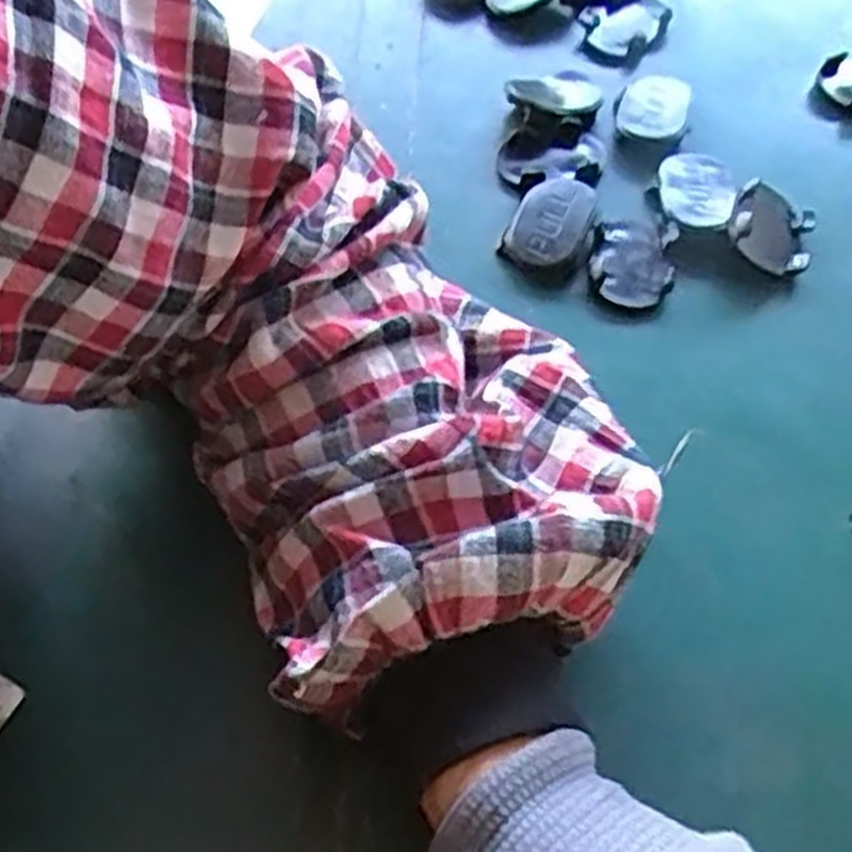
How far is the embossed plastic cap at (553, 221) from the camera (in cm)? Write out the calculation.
Edges: (573, 177), (525, 266)
Actual size ≈ 3.9 cm
Apparent size = sqrt((573 - 525)^2 + (266 - 177)^2) = 101 px
Focal length ≈ 980 px
Distance from the camera = focal length * actual size / apparent size = 980 * 3.9 / 101 = 37.8 cm
